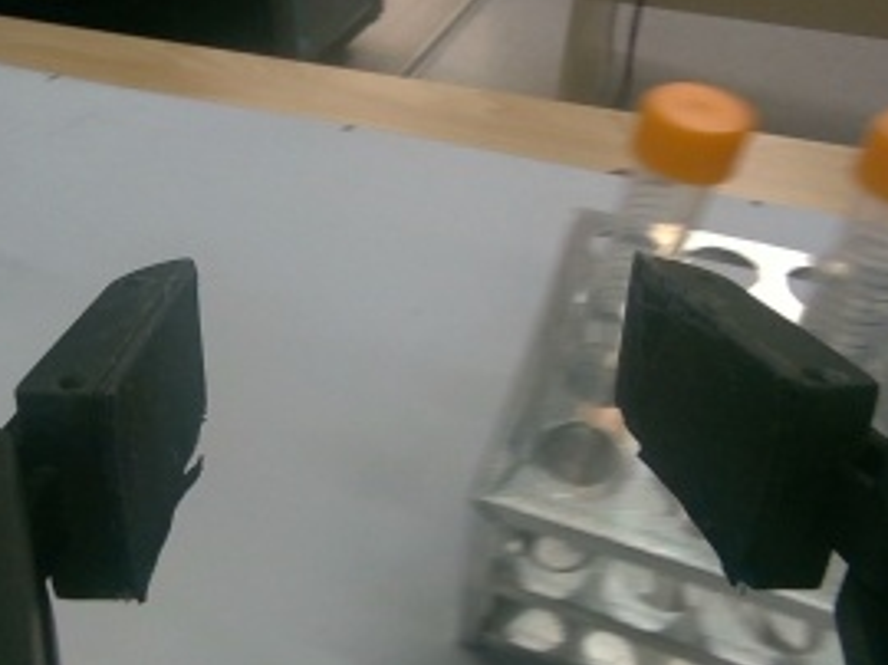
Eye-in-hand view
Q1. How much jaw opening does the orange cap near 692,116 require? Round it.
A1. About 2 cm.

